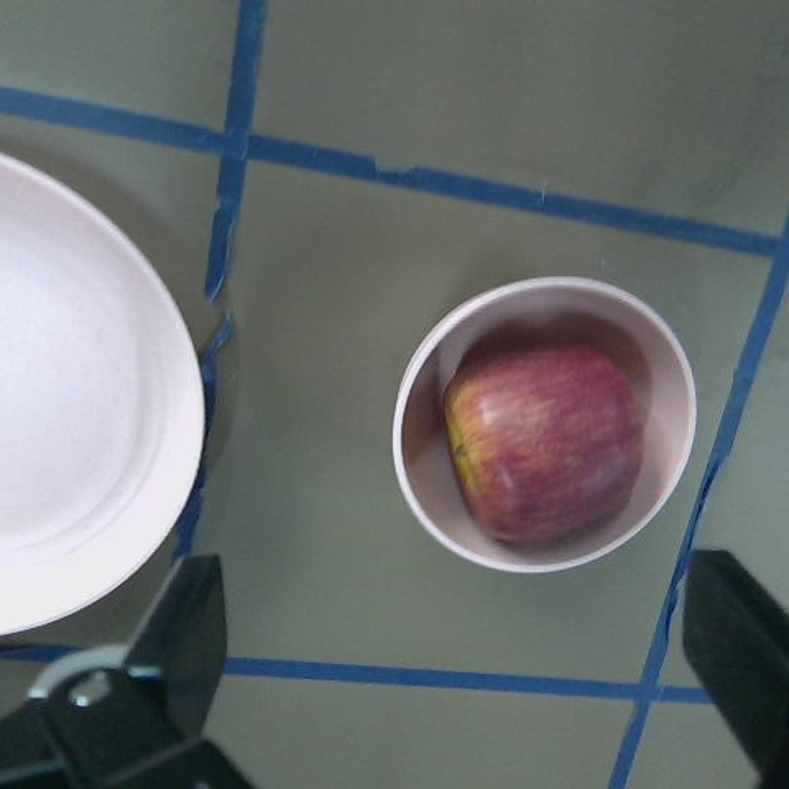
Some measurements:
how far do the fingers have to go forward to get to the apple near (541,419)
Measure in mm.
About 117 mm.
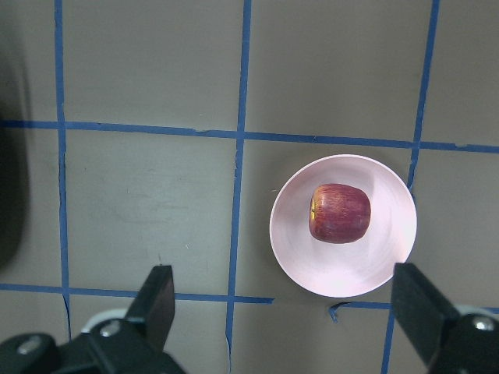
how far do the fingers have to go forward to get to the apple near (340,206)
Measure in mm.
About 267 mm.
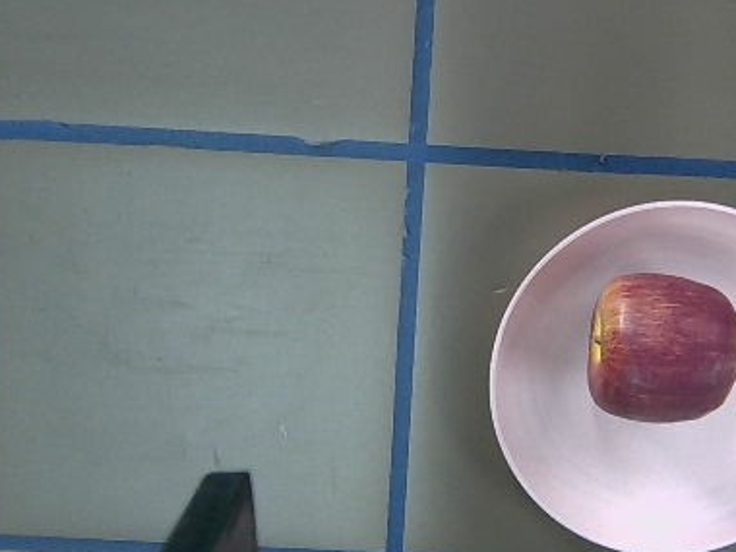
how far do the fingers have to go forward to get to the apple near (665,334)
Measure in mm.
About 266 mm.
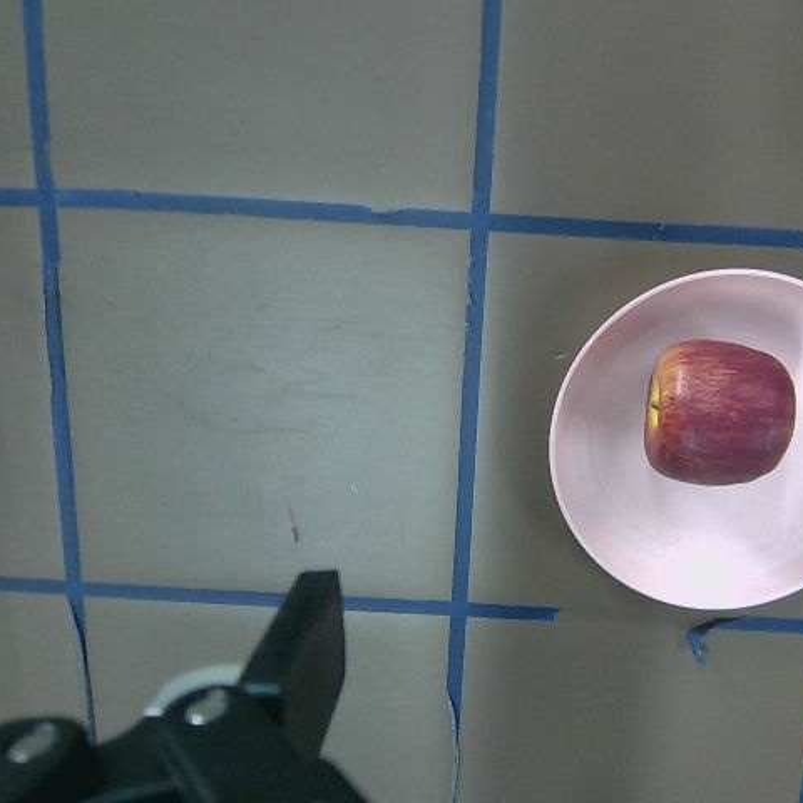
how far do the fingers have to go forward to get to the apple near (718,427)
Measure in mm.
About 218 mm.
